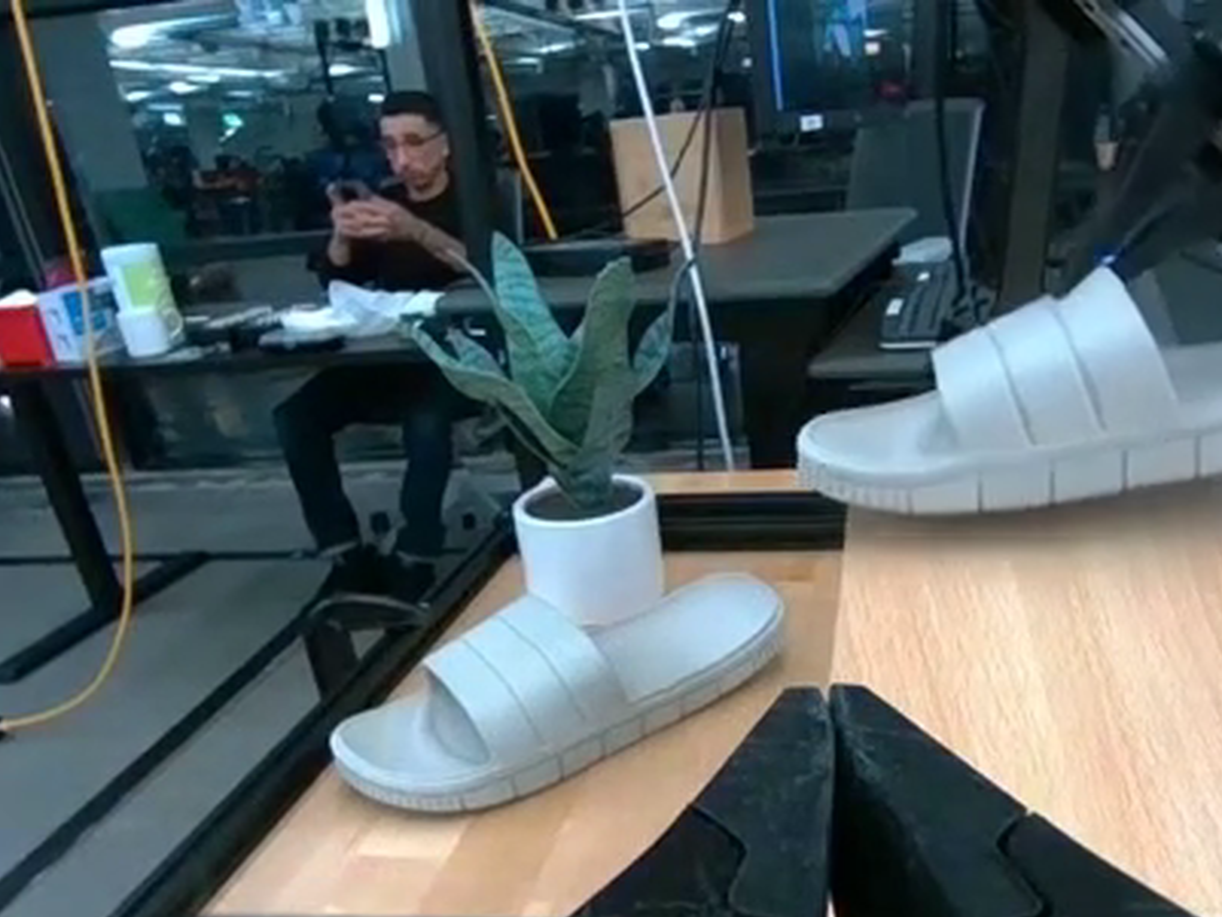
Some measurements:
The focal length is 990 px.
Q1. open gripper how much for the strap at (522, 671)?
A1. 2.8 in

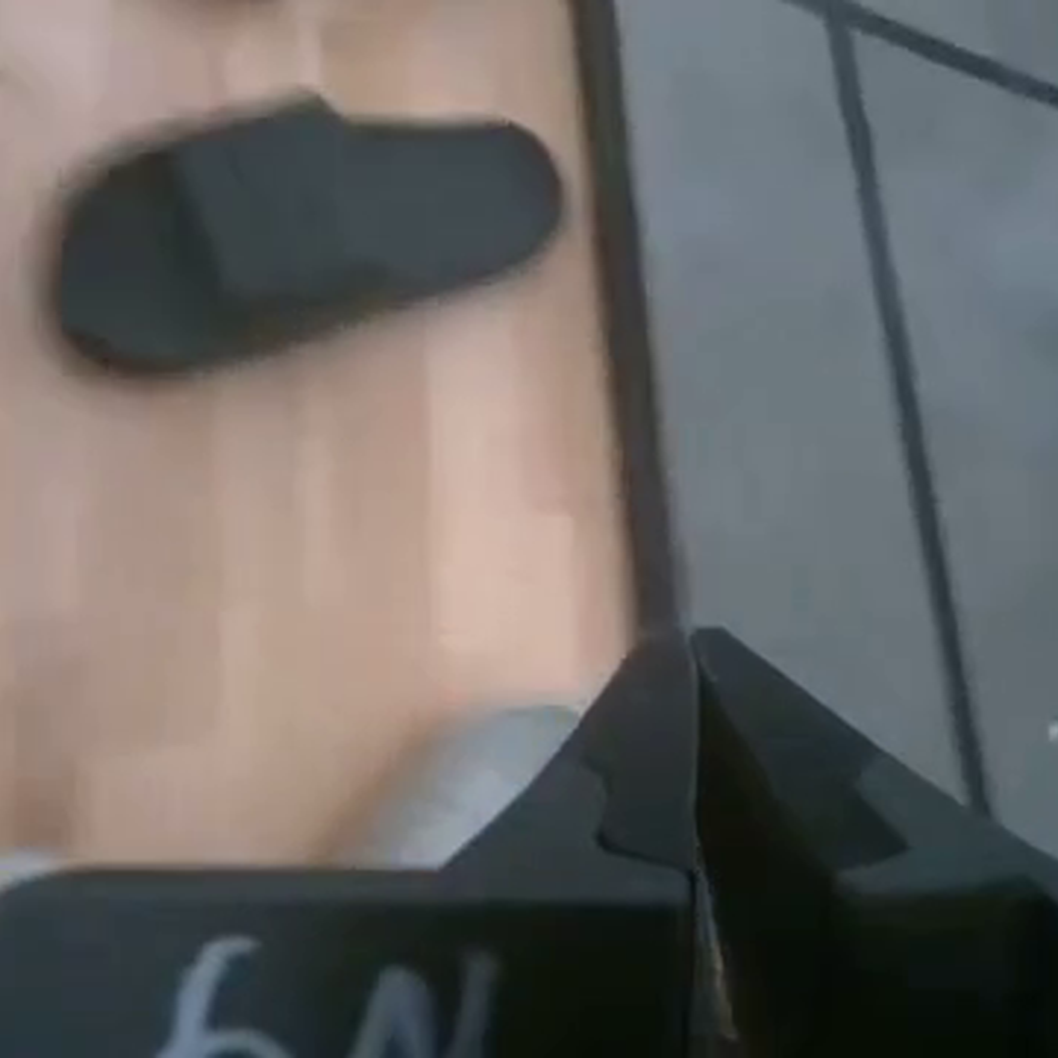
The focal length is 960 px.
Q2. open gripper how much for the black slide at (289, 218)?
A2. 3.6 in

